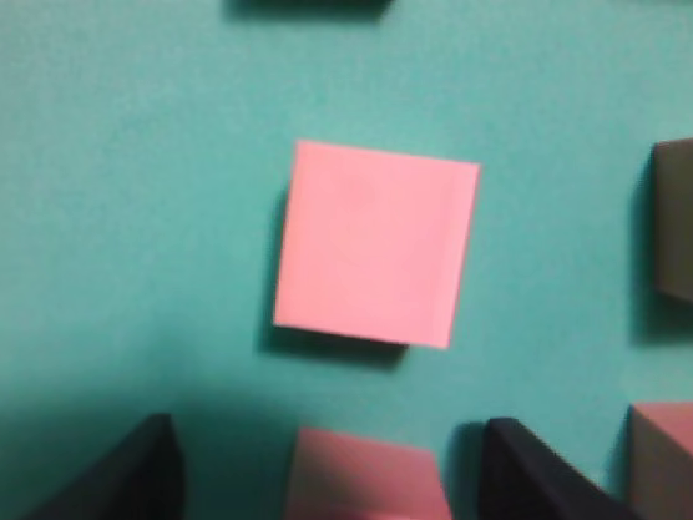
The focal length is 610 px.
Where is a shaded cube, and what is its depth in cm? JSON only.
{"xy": [692, 225], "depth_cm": 11.3}
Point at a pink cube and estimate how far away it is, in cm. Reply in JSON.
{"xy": [679, 480], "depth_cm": 11.4}
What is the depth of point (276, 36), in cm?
12.4
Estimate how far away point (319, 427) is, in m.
0.137
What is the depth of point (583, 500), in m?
0.086
